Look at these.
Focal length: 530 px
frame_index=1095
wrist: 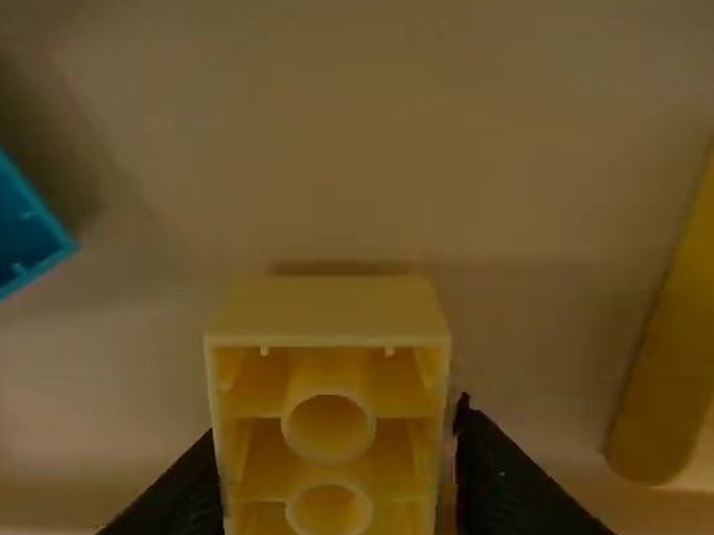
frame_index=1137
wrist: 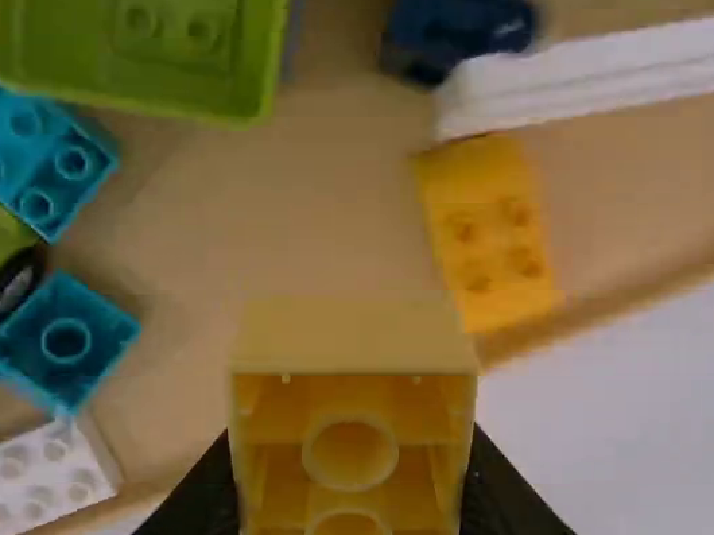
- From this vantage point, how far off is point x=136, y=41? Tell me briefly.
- About 136 mm from the camera.
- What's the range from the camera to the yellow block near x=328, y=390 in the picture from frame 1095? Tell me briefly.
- Around 71 mm.
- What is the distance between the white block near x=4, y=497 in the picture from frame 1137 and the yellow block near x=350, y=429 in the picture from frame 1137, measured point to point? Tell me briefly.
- Approximately 161 mm.
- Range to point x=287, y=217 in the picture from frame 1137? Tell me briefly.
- Approximately 171 mm.
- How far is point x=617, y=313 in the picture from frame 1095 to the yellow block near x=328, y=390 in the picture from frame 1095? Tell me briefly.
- Close to 55 mm.
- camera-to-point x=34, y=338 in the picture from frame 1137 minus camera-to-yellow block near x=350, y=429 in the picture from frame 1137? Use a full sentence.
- Point x=34, y=338 in the picture from frame 1137 sits 77 mm further back.
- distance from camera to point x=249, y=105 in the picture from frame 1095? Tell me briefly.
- Roughly 79 mm.
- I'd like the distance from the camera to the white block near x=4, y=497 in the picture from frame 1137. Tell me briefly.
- Roughly 174 mm.
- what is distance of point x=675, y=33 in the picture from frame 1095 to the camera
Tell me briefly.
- Looks like 76 mm.
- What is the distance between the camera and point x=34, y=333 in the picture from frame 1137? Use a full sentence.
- Point x=34, y=333 in the picture from frame 1137 sits about 153 mm away.
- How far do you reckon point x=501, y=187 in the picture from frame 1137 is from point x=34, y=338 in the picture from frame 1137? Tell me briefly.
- That's roughly 145 mm.
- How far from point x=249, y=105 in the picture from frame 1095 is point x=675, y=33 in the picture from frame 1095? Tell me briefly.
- Just about 64 mm.
